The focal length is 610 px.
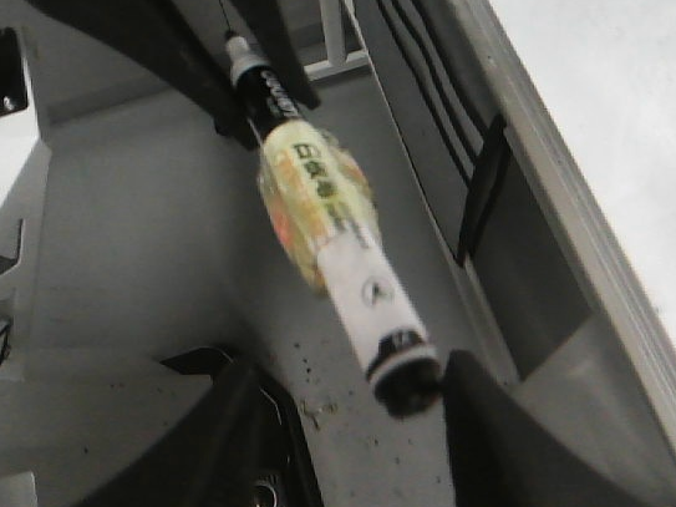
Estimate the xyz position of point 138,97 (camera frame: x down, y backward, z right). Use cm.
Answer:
(-35.3, -138.7, -45.0)

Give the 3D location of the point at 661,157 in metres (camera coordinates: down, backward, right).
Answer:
(-0.039, -0.245, 0.131)

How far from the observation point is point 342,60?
126.7cm

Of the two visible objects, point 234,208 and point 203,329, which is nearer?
point 203,329

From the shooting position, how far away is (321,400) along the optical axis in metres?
1.066

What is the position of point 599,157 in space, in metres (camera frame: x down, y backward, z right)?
(-0.042, -0.266, 0.115)

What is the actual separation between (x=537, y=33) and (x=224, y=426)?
26.6 cm

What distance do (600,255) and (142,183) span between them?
3.858 ft

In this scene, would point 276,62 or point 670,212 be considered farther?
point 670,212

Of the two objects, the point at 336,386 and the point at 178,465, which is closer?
the point at 178,465

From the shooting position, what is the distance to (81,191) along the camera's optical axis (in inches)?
51.55

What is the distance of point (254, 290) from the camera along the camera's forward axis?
1.175m

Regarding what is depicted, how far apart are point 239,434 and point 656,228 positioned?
0.213m

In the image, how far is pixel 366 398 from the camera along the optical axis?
1057 mm

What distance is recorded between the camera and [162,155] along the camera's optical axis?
1.325m

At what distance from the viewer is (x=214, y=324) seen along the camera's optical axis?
3.806 feet

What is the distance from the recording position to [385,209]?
1196mm

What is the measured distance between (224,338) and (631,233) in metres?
0.965

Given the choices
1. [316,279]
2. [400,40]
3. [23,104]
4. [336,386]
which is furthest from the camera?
[336,386]

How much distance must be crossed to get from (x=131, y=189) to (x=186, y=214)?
0.140 meters

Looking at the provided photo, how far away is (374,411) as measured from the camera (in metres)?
1.044

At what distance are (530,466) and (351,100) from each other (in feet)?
4.188

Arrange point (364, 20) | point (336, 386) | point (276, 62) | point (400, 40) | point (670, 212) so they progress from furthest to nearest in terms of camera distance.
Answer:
point (336, 386)
point (364, 20)
point (400, 40)
point (670, 212)
point (276, 62)
